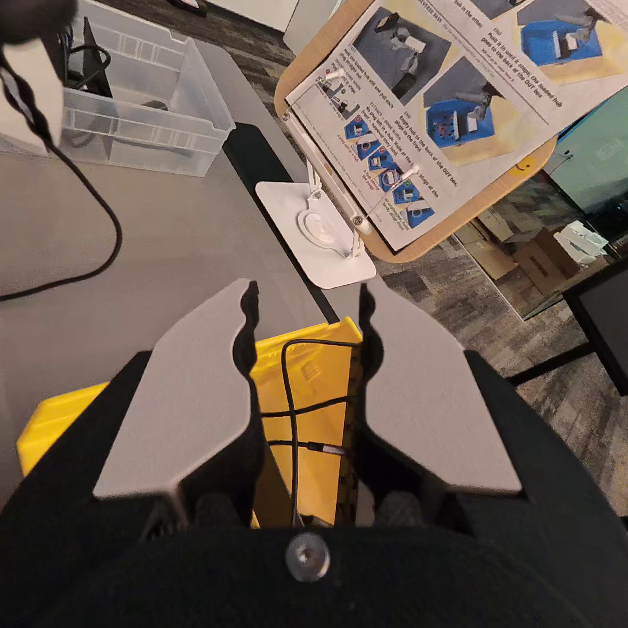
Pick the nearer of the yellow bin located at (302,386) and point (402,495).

Point (402,495)

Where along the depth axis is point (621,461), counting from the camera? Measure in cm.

Approximately 224.8 centimetres

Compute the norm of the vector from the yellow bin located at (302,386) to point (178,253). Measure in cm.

Approximately 22.8 centimetres

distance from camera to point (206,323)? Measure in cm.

Approximately 10.4 centimetres

